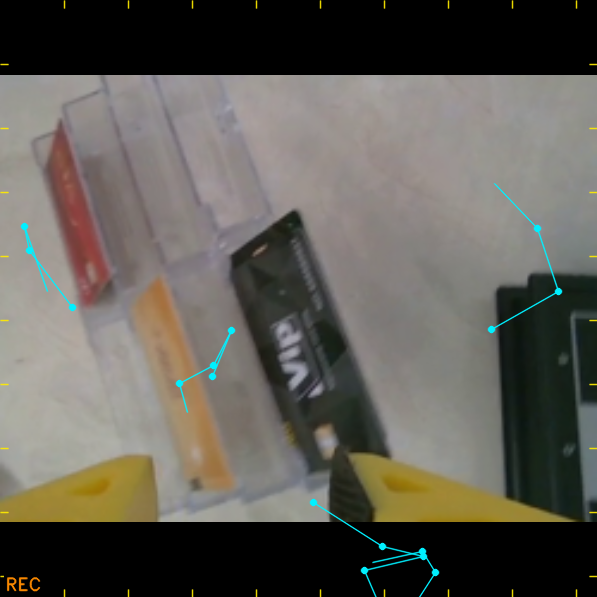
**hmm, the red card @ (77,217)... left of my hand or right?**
Left.

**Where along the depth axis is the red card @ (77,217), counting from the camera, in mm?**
About 298 millimeters.

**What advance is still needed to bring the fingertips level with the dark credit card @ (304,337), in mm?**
About 114 millimeters.

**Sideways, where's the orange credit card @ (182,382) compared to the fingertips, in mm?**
26 millimeters left.

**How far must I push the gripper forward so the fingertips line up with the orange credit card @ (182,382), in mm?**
About 137 millimeters.

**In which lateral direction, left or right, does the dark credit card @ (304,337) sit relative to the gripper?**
Right.

